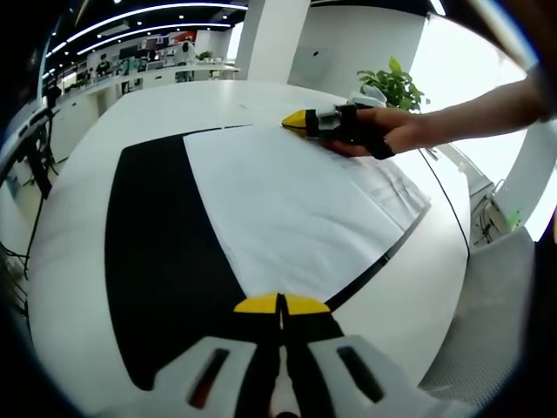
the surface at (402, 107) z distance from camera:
58.8 centimetres
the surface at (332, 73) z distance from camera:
229.4 centimetres
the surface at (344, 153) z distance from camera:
29.1 centimetres
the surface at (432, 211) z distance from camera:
27.5 centimetres
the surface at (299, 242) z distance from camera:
15.7 centimetres
